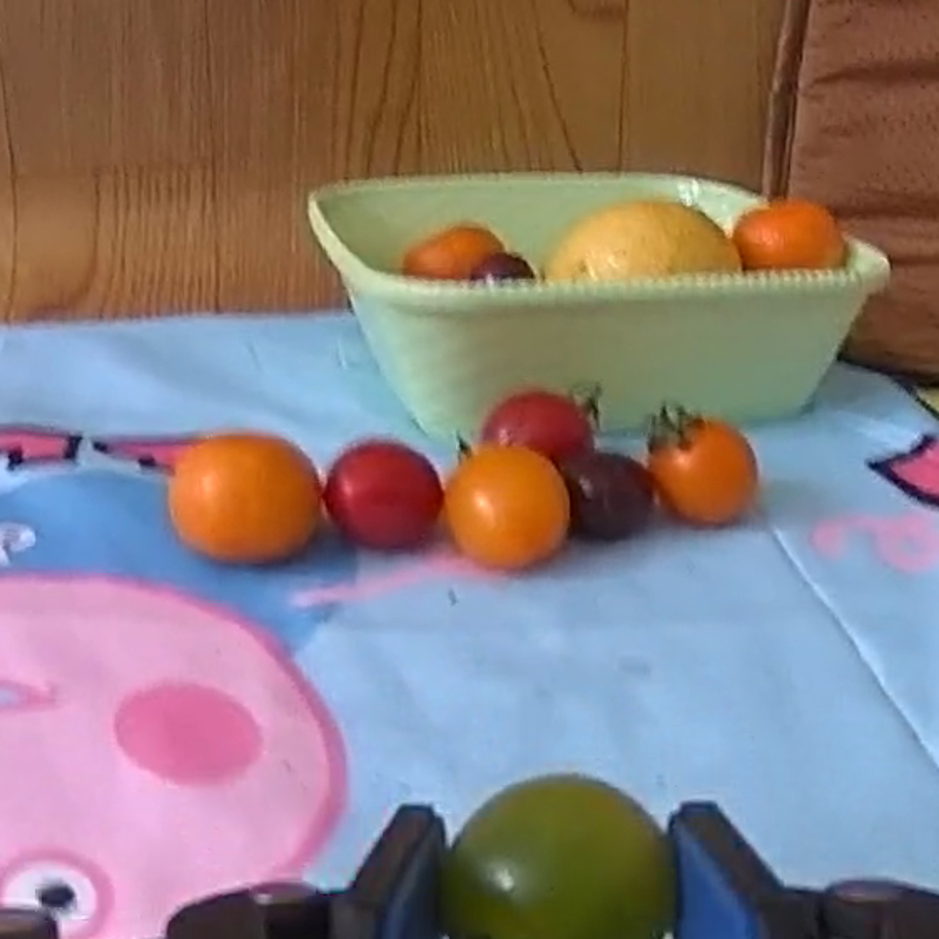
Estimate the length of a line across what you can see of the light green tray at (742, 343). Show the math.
True span ≈ 15.9 cm
Opposite edges: (353, 308), (868, 297)
Apparent span = √((868 - 353)² + (308 - 297)²) = 515 px
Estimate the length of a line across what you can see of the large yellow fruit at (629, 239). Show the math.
True span ≈ 5.4 cm
Opposite edges: (558, 244), (727, 234)
Apparent span = √((727 - 558)² + (244 - 234)²) = 169 px
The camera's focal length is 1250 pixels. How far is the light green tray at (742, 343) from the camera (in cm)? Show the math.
Distance from the camera = focal length × true span / apparent span = 1250 × 15.9 / 515 = 38.6 cm
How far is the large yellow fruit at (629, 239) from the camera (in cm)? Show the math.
Distance from the camera = focal length × true span / apparent span = 1250 × 5.4 / 169 = 39.9 cm
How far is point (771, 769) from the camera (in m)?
0.25
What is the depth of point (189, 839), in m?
0.22
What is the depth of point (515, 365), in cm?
35.7
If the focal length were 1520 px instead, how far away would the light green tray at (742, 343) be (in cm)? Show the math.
Distance from the camera = focal length × true span / apparent span = 1520 × 15.9 / 515 = 46.9 cm
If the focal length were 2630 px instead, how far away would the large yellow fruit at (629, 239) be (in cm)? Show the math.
Distance from the camera = focal length × true span / apparent span = 2630 × 5.4 / 169 = 84.0 cm
